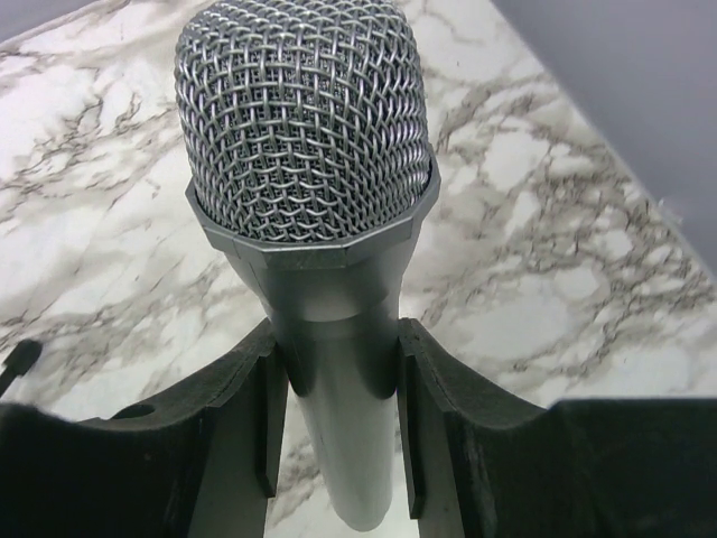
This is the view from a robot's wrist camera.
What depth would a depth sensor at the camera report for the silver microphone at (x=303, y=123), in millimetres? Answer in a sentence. The distance from the camera to the silver microphone at (x=303, y=123) comes out to 72 millimetres.
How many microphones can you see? One
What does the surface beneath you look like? White marble with grey veins
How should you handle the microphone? Hold it firmly but gently by its smooth handle, and avoid pressing on or denting the mesh grille.
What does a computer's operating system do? It manages the computer's hardware and lets other programs run on it.
